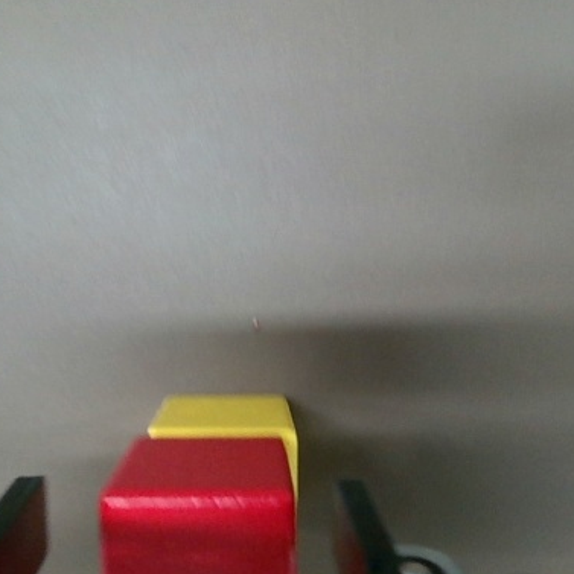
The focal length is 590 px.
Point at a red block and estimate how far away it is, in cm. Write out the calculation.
Position in the image: (197, 510)
Edge pixels: (102, 537), (294, 537)
Size in pixels = 294 - 102 = 192 px
Actual size ≈ 4.9 cm
Distance = focal length · actual size / size in pixels = 590 · 4.9 / 192 = 15.1 cm
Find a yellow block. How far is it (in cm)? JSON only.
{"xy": [186, 416], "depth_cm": 21.7}
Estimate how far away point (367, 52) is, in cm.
23.3
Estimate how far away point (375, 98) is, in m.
0.234
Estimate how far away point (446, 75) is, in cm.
23.3
